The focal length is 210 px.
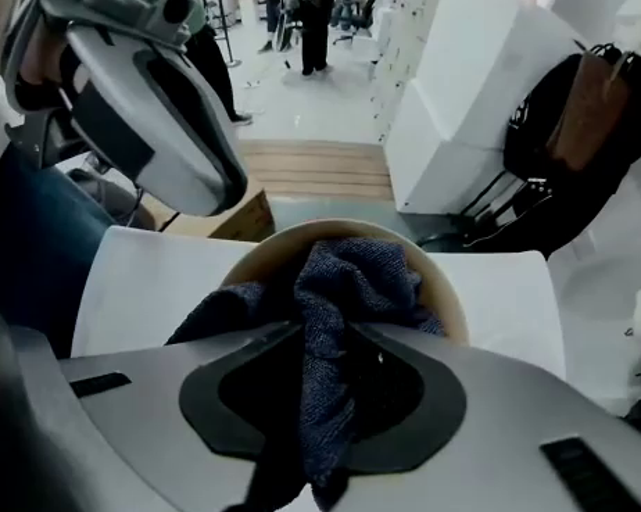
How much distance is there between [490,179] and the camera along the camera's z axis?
2.411 ft

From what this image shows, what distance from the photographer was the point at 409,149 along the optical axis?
85.6 centimetres

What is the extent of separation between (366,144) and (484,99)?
1.08m

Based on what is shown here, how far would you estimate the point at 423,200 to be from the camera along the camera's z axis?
0.93m

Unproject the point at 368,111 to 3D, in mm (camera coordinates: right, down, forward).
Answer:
(446, -1321, 1622)

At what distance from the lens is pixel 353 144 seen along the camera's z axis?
1.41 meters

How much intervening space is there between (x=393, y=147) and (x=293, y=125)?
964 mm

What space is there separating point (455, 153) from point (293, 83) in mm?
2095

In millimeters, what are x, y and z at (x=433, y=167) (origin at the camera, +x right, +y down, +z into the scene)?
(448, -338, 713)

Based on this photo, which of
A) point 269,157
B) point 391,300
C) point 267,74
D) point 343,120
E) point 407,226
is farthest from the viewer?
point 267,74

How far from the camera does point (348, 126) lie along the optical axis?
1545 millimetres

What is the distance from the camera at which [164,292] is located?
0.642 ft

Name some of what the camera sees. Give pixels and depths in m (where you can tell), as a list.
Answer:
- dark blue cloth [351, 267]: 0.109 m
- black bag [580, 128]
- tabletop we see white cabinets [469, 101]: 0.438 m

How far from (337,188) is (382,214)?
1.166ft

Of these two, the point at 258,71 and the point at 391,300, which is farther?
the point at 258,71

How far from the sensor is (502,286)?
0.14 m

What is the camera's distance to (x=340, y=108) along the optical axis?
1646mm

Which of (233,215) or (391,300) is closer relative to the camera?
(391,300)
